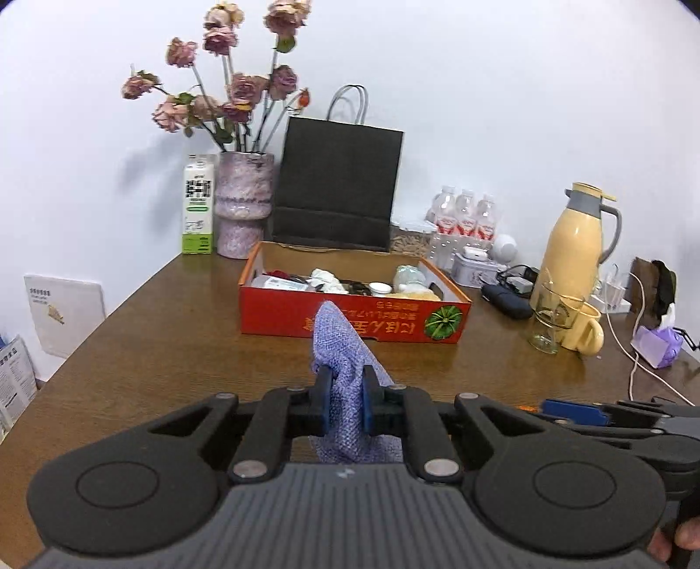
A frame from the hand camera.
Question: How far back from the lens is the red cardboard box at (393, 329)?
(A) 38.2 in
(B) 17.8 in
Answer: (B) 17.8 in

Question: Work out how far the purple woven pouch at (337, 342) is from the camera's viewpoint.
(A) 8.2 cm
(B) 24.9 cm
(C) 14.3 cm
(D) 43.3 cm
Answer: (C) 14.3 cm

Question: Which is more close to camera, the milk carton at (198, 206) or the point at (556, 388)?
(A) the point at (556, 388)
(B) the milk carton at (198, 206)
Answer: (A) the point at (556, 388)

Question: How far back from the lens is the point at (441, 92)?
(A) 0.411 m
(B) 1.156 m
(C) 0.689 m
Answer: (C) 0.689 m

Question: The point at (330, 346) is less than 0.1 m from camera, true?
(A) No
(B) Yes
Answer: (A) No

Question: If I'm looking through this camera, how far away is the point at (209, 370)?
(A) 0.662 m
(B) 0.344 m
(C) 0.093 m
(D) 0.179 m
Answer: (B) 0.344 m

